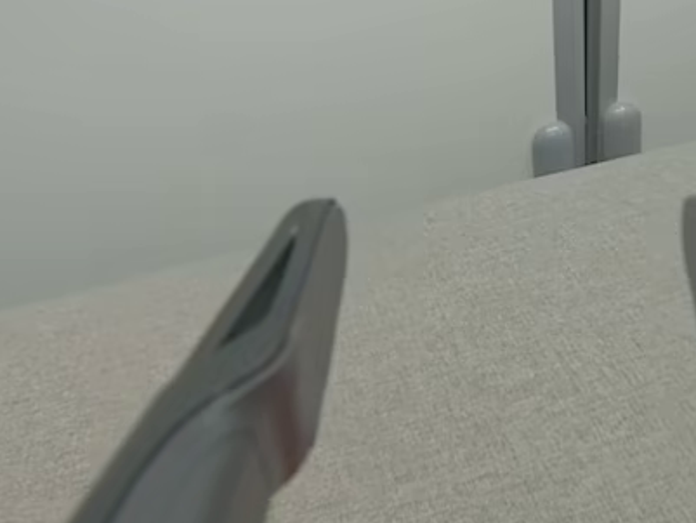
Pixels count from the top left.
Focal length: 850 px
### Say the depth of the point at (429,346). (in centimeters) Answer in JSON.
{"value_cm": 36.8}

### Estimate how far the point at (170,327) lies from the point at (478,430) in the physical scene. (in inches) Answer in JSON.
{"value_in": 6.7}

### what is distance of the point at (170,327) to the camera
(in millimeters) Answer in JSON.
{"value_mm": 429}

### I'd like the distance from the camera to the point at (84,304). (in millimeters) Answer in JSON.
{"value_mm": 469}

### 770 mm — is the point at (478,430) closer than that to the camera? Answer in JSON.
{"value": true}

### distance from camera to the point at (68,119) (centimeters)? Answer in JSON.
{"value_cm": 68.4}

